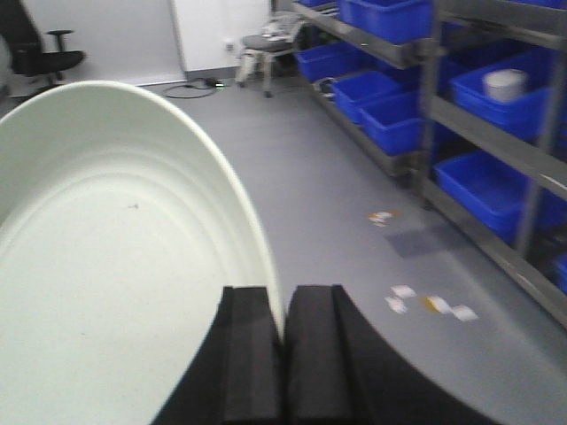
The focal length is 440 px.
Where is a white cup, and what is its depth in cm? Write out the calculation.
Location: (505, 84)
Opposite edges: (504, 69), (504, 102)
Size in pixels = 102 − 69 = 33 px
Real size ≈ 12.6 cm
Depth = focal length × real size / size in pixels = 440 × 12.6 / 33 = 168.0 cm
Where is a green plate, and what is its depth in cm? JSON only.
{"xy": [107, 266], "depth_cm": 18.3}
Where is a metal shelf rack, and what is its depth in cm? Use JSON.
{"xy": [496, 142], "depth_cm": 152.2}
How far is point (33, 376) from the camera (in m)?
0.187
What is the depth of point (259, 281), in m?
0.138
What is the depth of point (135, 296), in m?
0.177
